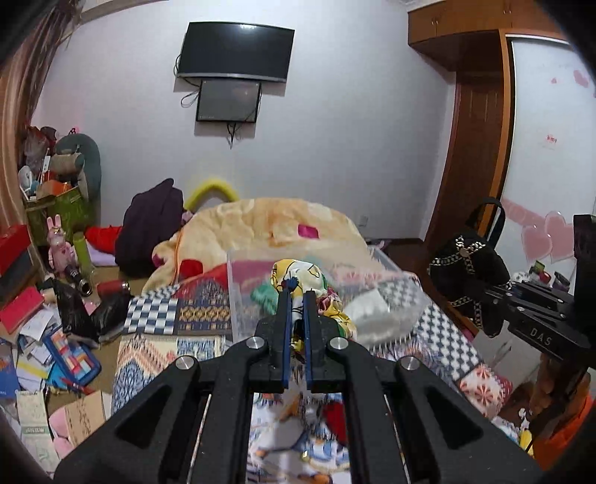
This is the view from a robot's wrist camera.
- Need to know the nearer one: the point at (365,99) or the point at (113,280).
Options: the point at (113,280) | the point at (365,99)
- the point at (113,280)
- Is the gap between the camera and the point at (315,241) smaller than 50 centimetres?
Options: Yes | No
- No
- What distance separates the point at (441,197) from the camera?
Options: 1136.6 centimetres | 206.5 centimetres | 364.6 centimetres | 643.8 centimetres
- 206.5 centimetres
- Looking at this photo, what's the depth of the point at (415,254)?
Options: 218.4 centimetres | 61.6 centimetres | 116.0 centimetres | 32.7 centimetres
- 218.4 centimetres
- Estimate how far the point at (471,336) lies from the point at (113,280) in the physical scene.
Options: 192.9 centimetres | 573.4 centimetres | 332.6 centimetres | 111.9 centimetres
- 192.9 centimetres
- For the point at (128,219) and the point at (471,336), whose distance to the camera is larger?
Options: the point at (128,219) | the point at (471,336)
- the point at (471,336)
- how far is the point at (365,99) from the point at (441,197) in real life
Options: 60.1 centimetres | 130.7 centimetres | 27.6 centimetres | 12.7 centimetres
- 130.7 centimetres
